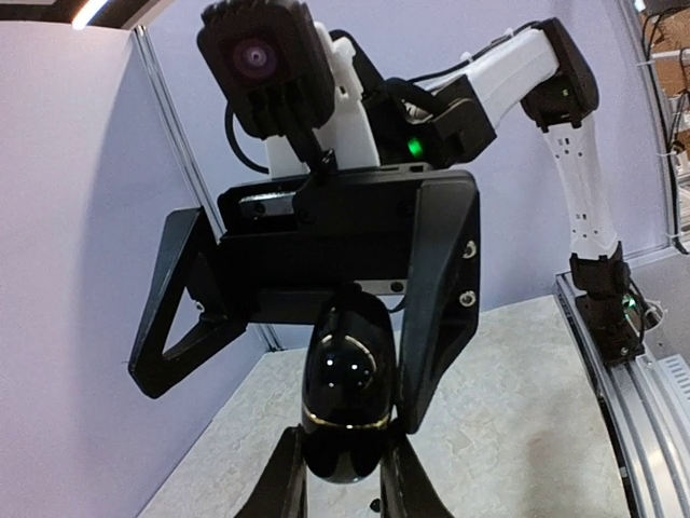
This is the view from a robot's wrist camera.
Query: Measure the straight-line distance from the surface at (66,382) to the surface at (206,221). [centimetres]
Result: Roughly 54 centimetres.
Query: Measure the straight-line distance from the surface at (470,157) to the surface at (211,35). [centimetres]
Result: Roughly 19 centimetres.
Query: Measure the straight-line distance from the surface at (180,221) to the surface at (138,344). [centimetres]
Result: Roughly 6 centimetres.
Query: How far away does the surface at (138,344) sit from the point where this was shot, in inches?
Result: Roughly 4 inches.
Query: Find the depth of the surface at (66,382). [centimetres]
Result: Roughly 45 centimetres.
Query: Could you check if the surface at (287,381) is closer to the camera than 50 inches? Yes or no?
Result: Yes.
